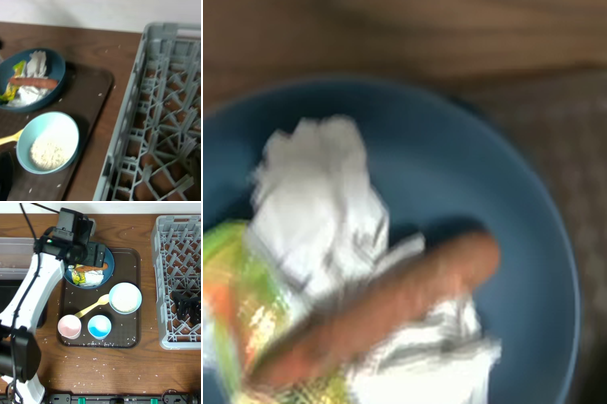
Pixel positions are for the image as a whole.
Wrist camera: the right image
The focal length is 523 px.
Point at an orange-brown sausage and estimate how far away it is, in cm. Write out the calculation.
Pixel: (378, 307)
Edges: (252, 385), (495, 243)
Size in pixels = sqrt((495 - 252)**2 + (385 - 243)**2) = 281 px
Real size ~ 12.5 cm
Distance = focal length * real size / size in pixels = 523 * 12.5 / 281 = 23.3 cm
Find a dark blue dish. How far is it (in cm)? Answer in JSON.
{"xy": [512, 207], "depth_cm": 24.6}
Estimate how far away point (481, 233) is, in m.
0.254
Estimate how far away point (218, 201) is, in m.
0.241
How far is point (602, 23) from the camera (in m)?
0.314
